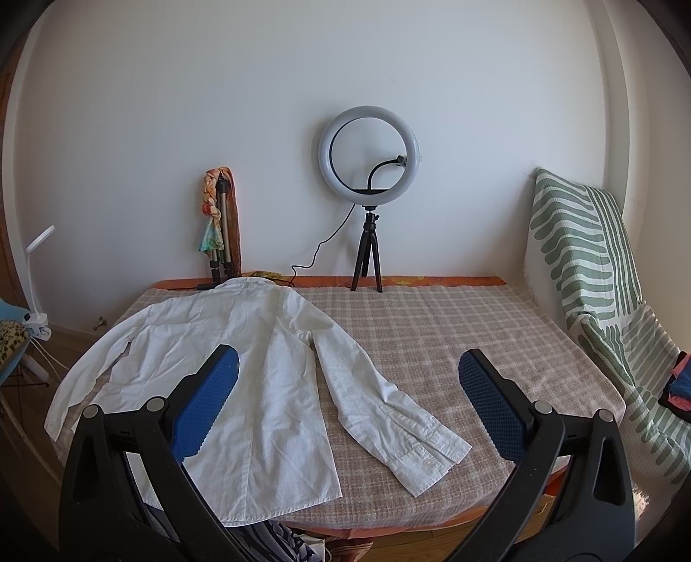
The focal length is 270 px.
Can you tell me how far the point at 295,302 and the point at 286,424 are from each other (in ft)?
1.037

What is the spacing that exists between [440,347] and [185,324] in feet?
1.808

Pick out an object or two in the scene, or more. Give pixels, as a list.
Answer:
- striped cushion [578,255]

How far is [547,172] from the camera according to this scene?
66.1 centimetres

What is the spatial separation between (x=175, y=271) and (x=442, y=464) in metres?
0.879

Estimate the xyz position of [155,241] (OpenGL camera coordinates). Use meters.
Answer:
(-0.621, 0.100, -0.696)

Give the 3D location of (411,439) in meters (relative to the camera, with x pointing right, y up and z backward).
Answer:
(0.090, -0.232, -0.311)

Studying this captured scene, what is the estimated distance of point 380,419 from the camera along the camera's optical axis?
34.4cm

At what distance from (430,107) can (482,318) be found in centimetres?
57.2

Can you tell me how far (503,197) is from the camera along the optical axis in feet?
2.368

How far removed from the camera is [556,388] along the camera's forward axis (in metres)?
0.355

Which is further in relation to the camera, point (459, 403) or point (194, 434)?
point (459, 403)

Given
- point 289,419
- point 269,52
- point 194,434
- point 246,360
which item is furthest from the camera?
point 269,52

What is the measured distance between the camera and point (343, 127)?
2.016 ft

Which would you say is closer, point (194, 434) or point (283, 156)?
point (194, 434)

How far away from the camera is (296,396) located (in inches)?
14.85

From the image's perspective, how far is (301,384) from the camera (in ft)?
1.313

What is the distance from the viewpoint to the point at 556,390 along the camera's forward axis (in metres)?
0.350
